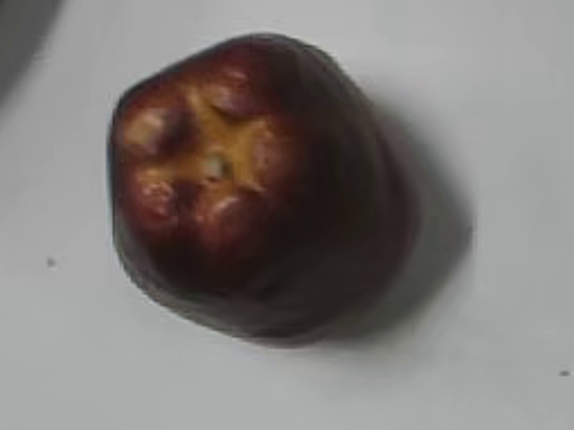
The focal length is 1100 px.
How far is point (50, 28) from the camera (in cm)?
32.4
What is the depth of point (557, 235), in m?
0.30
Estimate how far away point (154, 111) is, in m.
0.24
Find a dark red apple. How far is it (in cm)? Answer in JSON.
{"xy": [259, 187], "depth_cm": 23.2}
